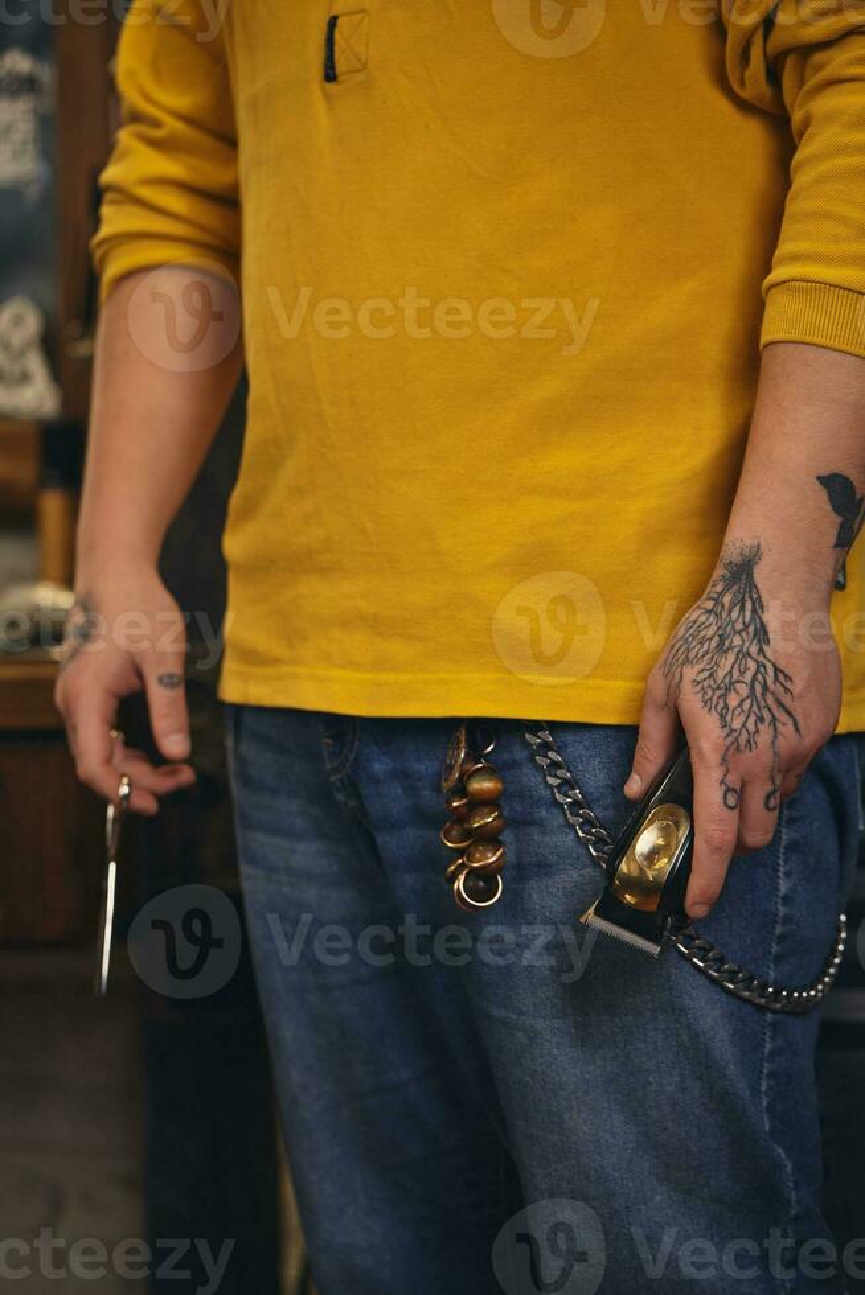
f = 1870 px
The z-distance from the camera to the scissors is 43.0 inches.
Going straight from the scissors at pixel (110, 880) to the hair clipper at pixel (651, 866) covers 15.4 inches.
